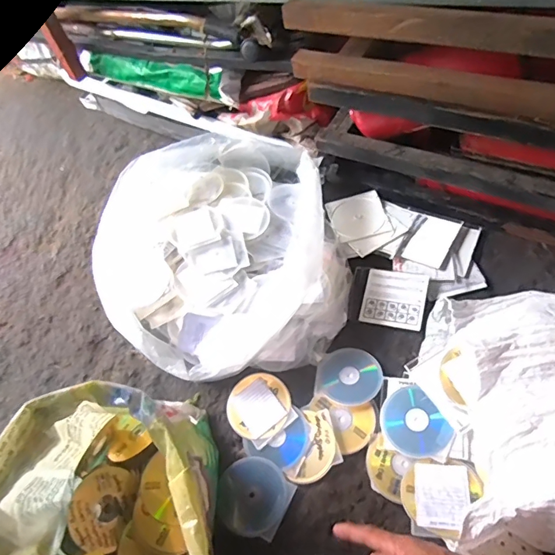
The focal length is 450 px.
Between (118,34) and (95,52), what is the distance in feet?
0.350

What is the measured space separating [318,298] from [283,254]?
0.128 metres

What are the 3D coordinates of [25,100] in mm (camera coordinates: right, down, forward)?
(-818, -574, 1458)

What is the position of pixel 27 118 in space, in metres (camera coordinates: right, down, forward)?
(-0.785, -0.498, 1.409)

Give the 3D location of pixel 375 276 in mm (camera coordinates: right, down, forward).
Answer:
(206, -2, 949)

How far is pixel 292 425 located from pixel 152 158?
65.2cm

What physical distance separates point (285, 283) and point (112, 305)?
0.344 meters

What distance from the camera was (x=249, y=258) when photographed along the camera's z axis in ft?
3.107

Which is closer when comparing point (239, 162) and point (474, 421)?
point (474, 421)

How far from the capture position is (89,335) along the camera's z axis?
960 mm

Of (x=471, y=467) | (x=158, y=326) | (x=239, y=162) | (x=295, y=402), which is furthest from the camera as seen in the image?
(x=239, y=162)

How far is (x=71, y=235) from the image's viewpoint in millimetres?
1132

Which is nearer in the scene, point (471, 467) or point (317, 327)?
point (471, 467)

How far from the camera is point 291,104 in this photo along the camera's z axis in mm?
1006

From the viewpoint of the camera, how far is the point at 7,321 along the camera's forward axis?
1.004 metres

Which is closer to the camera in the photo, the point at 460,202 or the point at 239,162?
the point at 460,202

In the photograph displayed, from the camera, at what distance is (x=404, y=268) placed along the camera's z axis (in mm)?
945

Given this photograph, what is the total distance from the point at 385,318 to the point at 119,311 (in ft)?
1.699

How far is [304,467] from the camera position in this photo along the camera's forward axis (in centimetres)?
76.8

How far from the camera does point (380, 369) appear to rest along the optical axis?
2.773 feet

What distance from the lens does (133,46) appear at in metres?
1.114

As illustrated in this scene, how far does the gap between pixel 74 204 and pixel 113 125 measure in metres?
0.306

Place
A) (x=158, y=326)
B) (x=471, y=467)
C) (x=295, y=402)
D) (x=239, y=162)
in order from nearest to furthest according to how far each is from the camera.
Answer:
(x=471, y=467), (x=295, y=402), (x=158, y=326), (x=239, y=162)
